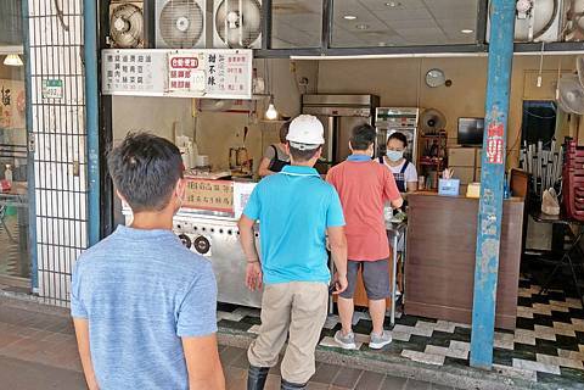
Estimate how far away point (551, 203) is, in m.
5.844
